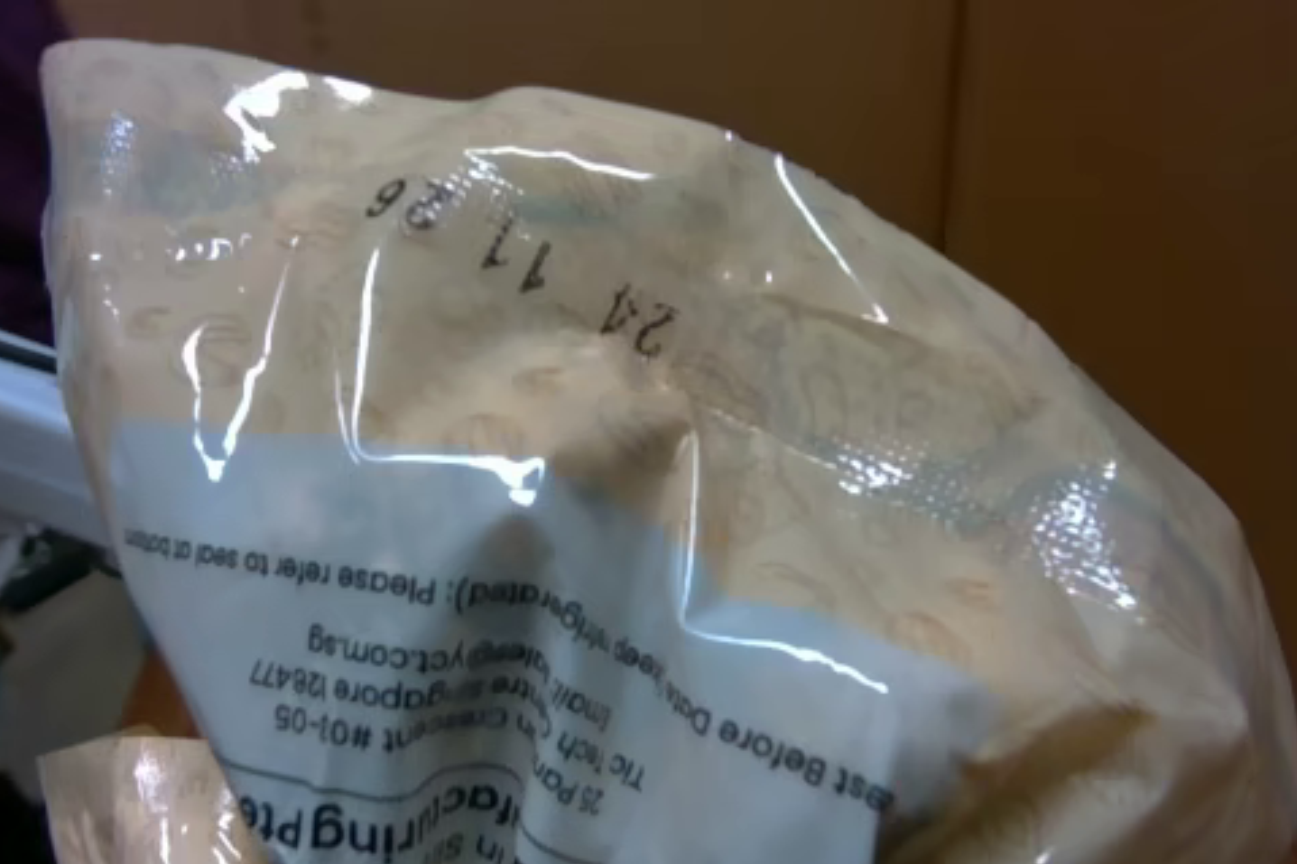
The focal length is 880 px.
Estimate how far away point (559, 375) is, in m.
0.077
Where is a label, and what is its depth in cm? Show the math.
Position in the image: (621, 754)
Edges: (183, 683), (954, 755)
Size in pixels = √((954 - 183)² + (755 - 683)²) = 774 px
Real size ≈ 5.8 cm
Depth = focal length · real size / size in pixels = 880 · 5.8 / 774 = 6.6 cm
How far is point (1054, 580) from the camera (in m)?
0.078
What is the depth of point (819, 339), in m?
0.087
